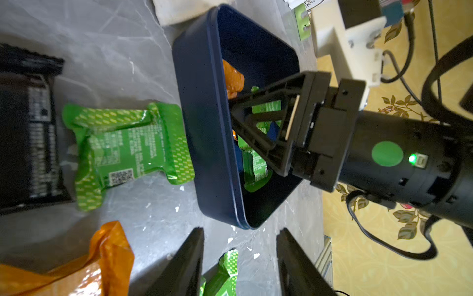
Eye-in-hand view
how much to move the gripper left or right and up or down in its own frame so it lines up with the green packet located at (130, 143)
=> left 3.0in, then up 1.4in
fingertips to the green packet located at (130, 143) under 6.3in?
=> yes
